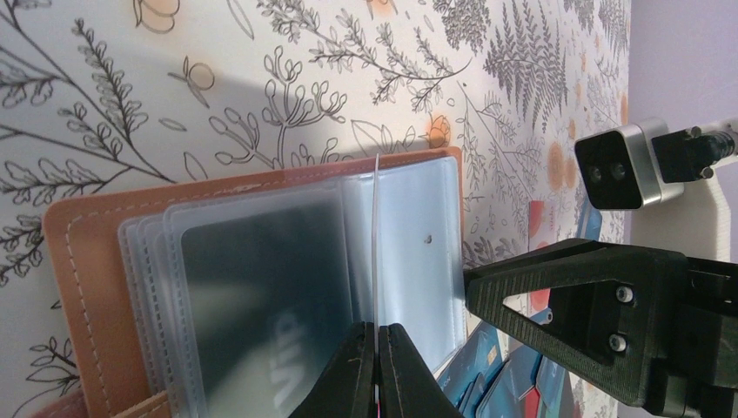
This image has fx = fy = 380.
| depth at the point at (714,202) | 17 cm |
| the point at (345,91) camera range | 14 cm |
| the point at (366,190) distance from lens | 13 cm |
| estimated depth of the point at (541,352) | 17 cm |
